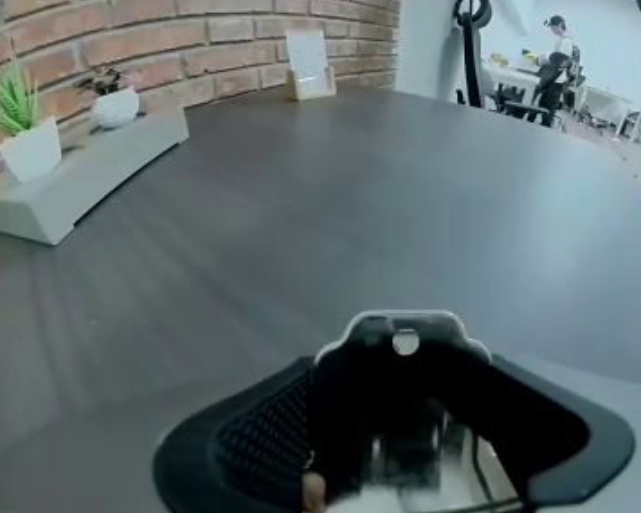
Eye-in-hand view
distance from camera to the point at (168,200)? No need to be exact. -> Its depth is about 250 millimetres.
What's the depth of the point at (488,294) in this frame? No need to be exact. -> It's roughly 145 millimetres from the lens.
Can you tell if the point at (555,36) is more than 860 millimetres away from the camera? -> Yes
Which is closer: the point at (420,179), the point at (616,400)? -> Pretty sure it's the point at (616,400).
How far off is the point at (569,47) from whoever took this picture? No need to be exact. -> Approximately 1855 millimetres.
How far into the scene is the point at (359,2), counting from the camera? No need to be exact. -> That's 657 millimetres.
